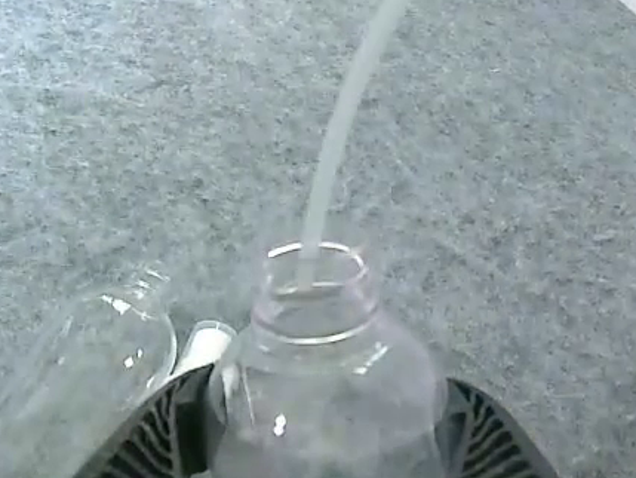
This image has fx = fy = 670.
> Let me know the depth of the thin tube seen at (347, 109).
32.9cm from the camera.
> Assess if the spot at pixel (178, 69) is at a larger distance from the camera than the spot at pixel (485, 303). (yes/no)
Yes.
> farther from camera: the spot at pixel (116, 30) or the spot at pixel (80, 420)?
The spot at pixel (116, 30) lies farther out.
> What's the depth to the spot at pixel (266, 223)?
The camera is 28.1cm from the spot at pixel (266, 223).
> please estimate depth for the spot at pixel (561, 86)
37.4cm.
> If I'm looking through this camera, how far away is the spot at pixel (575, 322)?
I'd estimate 28.4cm.
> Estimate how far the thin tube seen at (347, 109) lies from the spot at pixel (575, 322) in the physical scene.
About 14.7cm apart.
